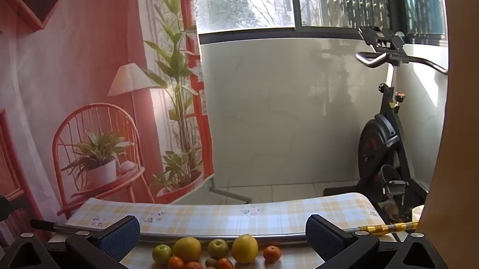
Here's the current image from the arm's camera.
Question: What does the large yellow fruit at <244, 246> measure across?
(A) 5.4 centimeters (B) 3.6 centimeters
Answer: A

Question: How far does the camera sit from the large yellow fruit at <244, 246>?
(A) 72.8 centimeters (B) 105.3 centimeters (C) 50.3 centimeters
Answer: C

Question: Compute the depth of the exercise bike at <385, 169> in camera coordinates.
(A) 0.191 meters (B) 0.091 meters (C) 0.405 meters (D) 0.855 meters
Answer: D

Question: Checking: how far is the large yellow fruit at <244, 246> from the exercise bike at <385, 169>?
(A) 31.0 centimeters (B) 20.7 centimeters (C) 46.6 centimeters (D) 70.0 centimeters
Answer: D

